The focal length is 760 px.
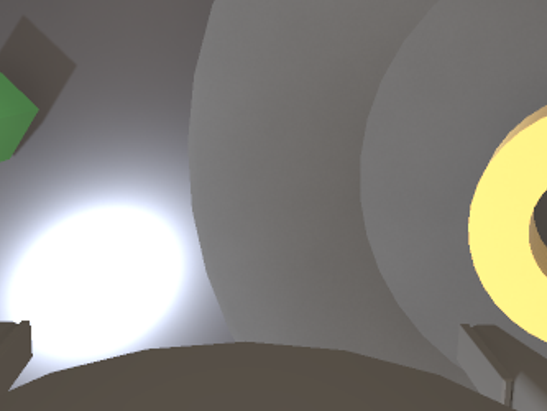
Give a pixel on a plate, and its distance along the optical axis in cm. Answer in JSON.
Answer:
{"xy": [460, 41], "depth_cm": 18.7}

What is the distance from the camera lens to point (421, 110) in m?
0.195

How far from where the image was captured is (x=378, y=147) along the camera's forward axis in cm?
20.2

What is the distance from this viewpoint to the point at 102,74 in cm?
23.1

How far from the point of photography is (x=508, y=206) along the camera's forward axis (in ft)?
0.573

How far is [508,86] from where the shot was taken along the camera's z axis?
186 mm

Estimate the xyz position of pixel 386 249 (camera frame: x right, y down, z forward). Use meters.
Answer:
(0.031, 0.012, 0.208)

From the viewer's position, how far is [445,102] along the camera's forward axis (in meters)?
0.192

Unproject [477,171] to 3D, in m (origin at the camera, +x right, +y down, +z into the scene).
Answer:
(0.052, -0.009, 0.194)

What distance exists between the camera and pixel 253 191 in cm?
21.0

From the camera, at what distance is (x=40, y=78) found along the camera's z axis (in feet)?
0.787
